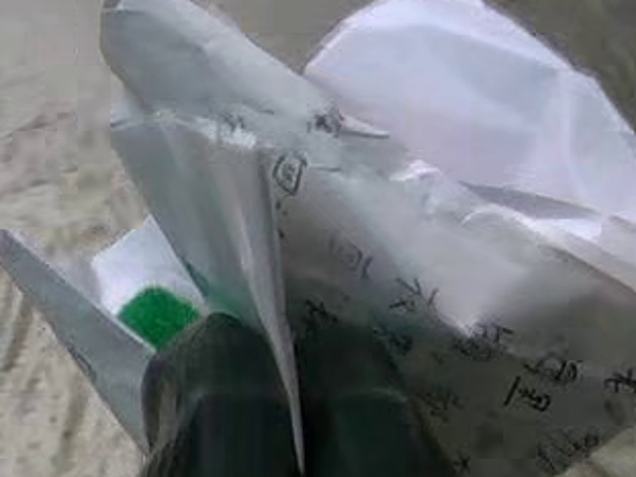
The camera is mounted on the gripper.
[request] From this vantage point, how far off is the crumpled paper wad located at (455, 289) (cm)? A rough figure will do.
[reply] 9 cm
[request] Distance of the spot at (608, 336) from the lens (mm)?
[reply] 89 mm
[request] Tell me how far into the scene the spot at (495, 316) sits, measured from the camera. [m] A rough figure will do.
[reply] 0.09 m
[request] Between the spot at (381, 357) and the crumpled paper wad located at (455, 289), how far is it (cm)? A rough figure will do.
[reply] 1 cm
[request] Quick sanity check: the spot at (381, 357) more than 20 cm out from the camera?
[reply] nope
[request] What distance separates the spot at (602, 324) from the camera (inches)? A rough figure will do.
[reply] 3 in
